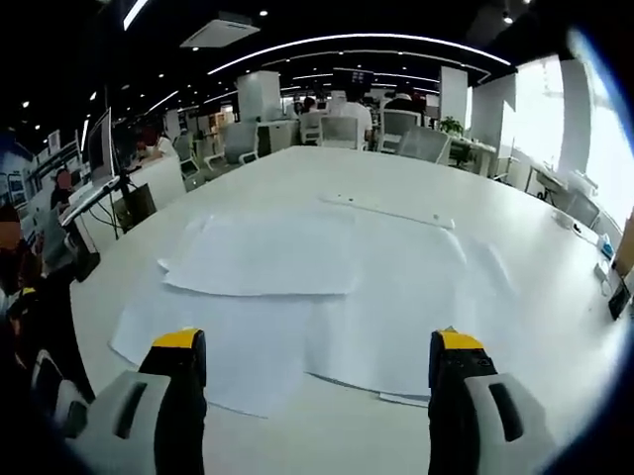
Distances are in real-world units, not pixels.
<question>what is distance between the spot at x=185, y=175 and the spot at x=201, y=214
A rough figure will do. Say it as you would aloud.</question>
<answer>Two hundred twenty-eight centimetres.</answer>
<question>how far away is the spot at x=201, y=214 from the camera in this shot
A rough figure will do. Say it as you would aloud.</question>
<answer>Forty-five centimetres.</answer>
<question>Tell me the distance from the viewpoint to the spot at x=264, y=412. A rough figure will do. Say it as you would aloud.</question>
<answer>Fourteen centimetres.</answer>
<question>Is the spot at x=324, y=161 less than 100 centimetres out from the lens? Return a boolean.</question>
<answer>True</answer>
<question>farther from camera: the spot at x=379, y=375 than the spot at x=186, y=246? Return a boolean.</question>
<answer>False</answer>
<question>If I'm looking through this camera, how far away is the spot at x=185, y=175? A rough figure will do. Say it as you would aloud.</question>
<answer>Two hundred thirteen centimetres.</answer>
